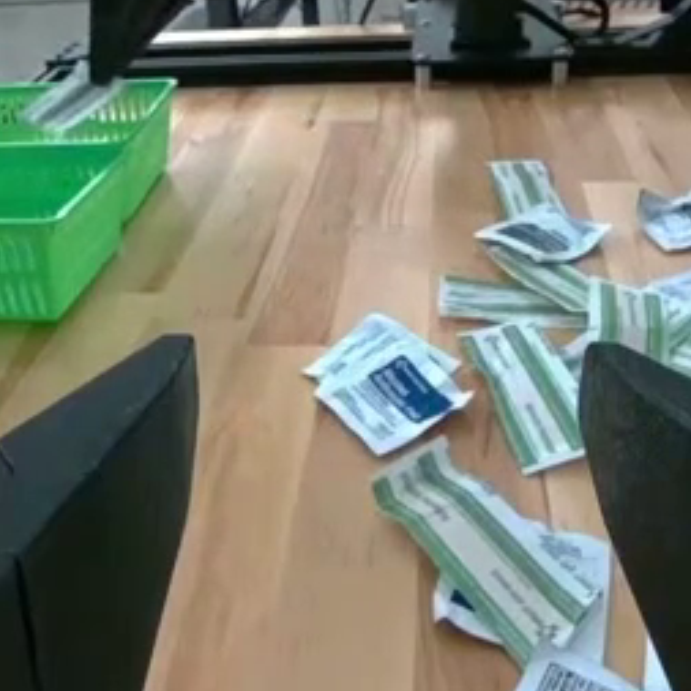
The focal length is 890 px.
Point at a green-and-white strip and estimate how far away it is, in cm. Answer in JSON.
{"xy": [457, 517], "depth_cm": 30.5}
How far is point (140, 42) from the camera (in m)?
0.544
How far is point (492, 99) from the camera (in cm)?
69.5
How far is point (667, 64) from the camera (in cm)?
73.4
